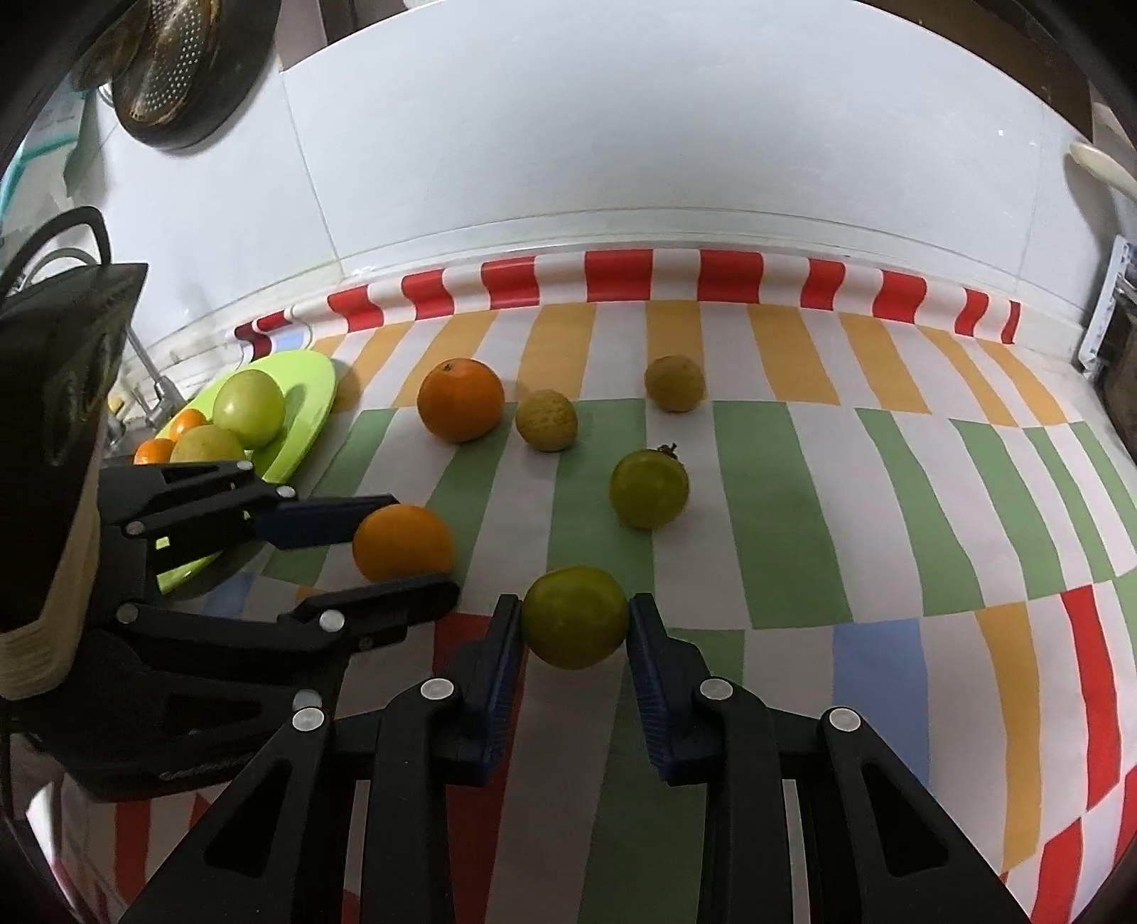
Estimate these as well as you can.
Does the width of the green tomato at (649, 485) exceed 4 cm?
no
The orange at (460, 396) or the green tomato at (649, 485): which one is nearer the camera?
the green tomato
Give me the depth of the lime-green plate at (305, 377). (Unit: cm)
around 25.1 cm
